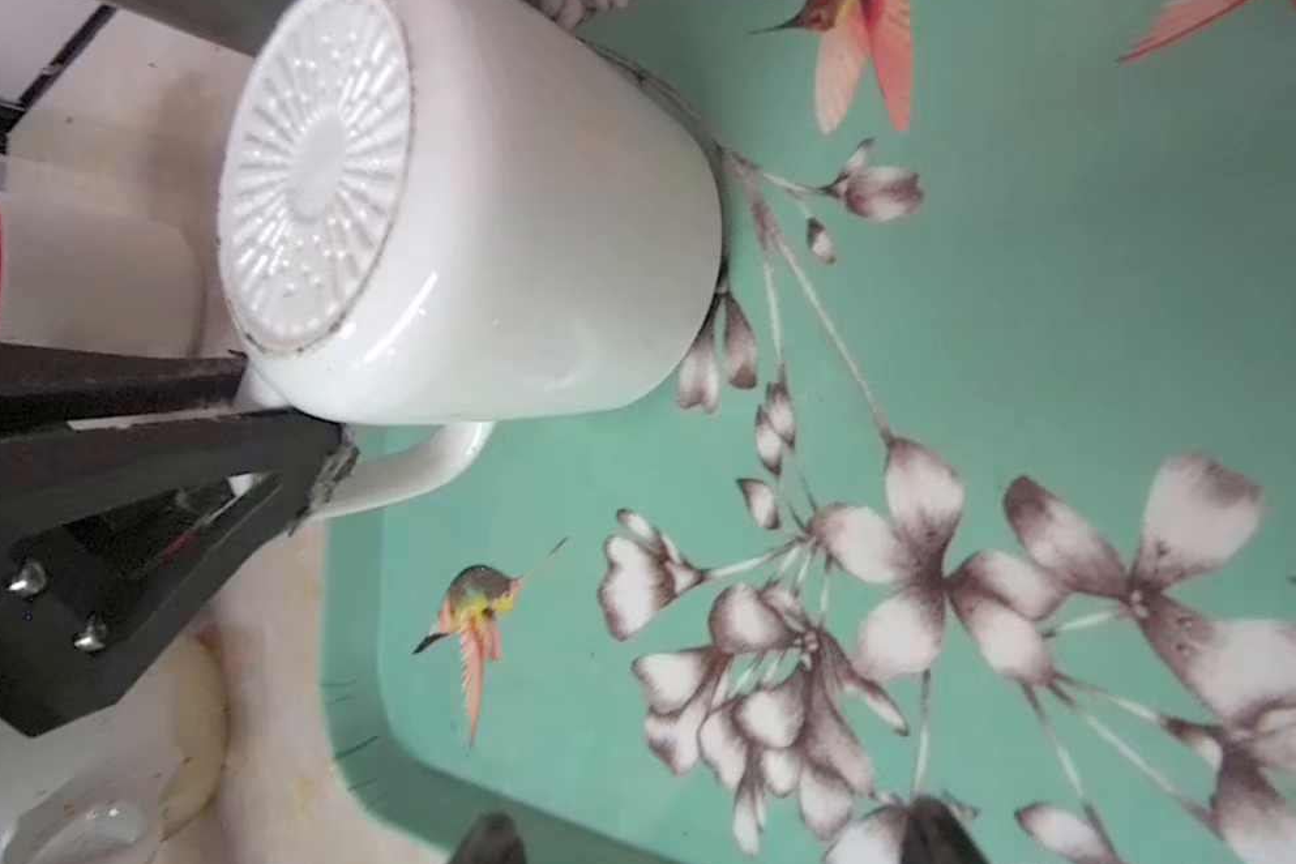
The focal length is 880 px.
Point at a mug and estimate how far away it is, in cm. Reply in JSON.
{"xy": [469, 231], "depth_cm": 16.7}
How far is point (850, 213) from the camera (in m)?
0.212
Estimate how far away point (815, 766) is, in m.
0.206
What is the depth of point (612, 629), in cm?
24.9
